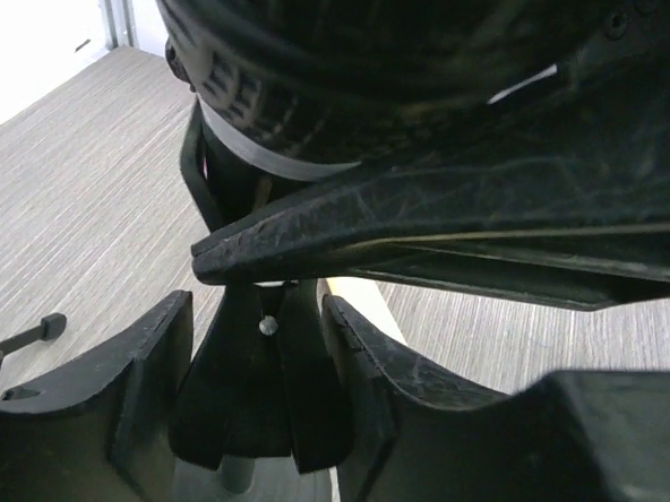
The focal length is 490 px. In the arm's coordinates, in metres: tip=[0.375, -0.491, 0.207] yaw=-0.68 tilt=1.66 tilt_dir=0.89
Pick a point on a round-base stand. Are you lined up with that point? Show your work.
Round-base stand: pixel (255, 485)
Going straight down, the gripper lands at: (249, 477)
Offset right in the image ~ 0.004 m
Offset up in the image ~ 0.002 m
Image right, in the arm's axes = (cos(yaw), sin(yaw)) = (cos(-0.68), sin(-0.68)) = (0.778, -0.629)
Image up, in the arm's axes = (-sin(yaw), cos(yaw)) = (0.629, 0.778)
Move = offset right * image right + offset up * image up = 0.004 * (0.778, -0.629) + 0.002 * (0.629, 0.778) = (0.004, -0.001) m
New position = tip + move = (0.375, -0.491) + (0.004, -0.001) = (0.379, -0.492) m
Length of the move = sqrt(0.004**2 + (-0.001)**2) = 0.004 m
Lined up (within 0.02 m)? 0.004 < 0.02, so yes
